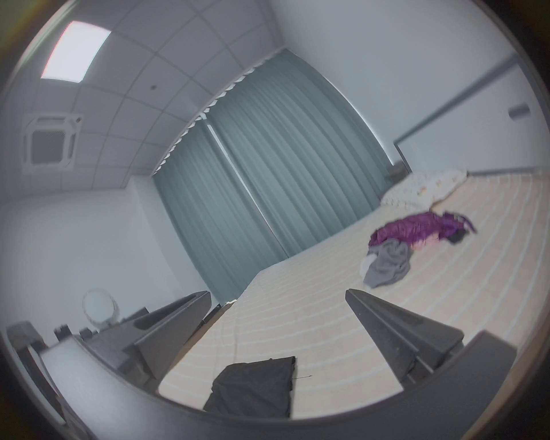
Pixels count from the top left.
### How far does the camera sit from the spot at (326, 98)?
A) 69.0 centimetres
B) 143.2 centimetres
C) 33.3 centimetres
B

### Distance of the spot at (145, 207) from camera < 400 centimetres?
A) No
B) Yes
B

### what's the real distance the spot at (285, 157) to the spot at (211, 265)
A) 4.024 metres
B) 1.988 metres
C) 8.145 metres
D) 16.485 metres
B

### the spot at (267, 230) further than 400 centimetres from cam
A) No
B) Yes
A

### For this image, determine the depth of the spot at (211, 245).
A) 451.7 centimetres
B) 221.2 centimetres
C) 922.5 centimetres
B

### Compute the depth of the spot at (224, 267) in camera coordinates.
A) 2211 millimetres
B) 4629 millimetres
A

